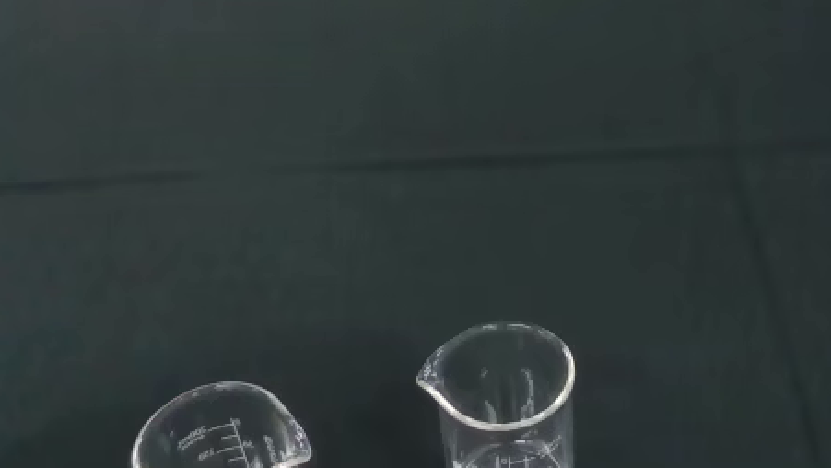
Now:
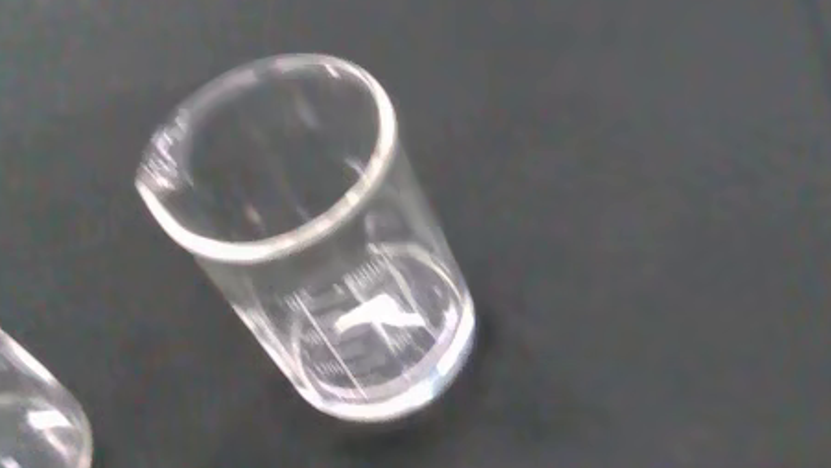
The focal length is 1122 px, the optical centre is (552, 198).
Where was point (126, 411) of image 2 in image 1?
out of view
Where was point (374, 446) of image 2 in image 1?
out of view
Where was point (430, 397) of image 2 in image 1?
out of view
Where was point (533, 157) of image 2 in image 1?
[605, 391]
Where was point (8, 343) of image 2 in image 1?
out of view
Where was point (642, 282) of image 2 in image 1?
out of view
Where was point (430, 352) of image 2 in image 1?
out of view
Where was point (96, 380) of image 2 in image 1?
out of view
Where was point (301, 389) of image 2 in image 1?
out of view
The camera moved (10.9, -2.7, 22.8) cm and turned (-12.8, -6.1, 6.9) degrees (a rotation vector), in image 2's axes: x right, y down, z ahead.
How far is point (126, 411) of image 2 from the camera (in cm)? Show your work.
Match in image 1: out of view, so can't triangulate
Estimated depth ≈ 37.3 cm
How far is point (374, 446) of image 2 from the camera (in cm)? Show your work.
Match in image 1: out of view, so can't triangulate
Estimated depth ≈ 34.8 cm
